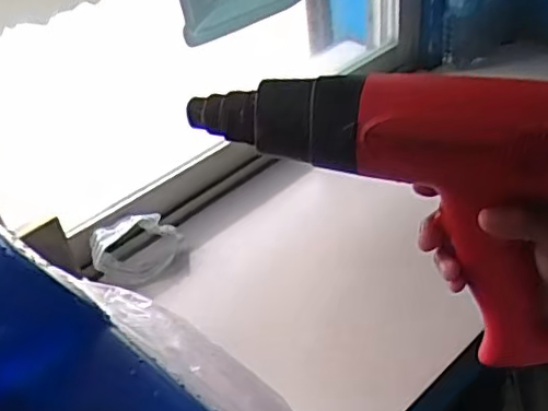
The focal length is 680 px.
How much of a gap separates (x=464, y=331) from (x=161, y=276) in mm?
394

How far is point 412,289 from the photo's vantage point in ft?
2.486

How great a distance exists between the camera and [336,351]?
2.526 ft

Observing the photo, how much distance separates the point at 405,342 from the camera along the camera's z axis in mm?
769

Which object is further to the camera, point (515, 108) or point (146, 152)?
point (146, 152)

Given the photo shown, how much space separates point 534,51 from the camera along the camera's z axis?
46.54 inches

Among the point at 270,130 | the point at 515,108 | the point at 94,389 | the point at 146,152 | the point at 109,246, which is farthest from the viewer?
the point at 146,152

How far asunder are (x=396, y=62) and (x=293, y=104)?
766 mm

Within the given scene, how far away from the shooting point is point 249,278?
903 mm

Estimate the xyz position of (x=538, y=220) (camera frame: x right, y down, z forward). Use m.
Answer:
(0.165, 0.009, 0.415)

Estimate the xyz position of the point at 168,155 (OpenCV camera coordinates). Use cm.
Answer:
(-16.3, -7.8, 106.8)

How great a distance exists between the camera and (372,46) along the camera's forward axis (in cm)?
121.1

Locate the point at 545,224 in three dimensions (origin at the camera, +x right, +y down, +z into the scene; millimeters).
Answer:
(170, 12, 417)

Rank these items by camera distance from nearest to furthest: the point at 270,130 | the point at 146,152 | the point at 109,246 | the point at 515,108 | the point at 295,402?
the point at 515,108, the point at 270,130, the point at 295,402, the point at 109,246, the point at 146,152

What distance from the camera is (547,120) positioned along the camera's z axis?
0.382 metres

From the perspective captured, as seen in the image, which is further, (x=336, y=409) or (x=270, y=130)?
(x=336, y=409)

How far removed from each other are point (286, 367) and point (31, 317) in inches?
19.78

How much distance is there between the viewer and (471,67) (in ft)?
3.938

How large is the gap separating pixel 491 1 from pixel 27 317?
1.059 metres

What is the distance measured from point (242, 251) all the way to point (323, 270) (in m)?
0.147

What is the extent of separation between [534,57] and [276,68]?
1.538 ft

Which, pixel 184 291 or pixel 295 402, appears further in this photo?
pixel 184 291

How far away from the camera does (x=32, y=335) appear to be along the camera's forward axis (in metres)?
0.298
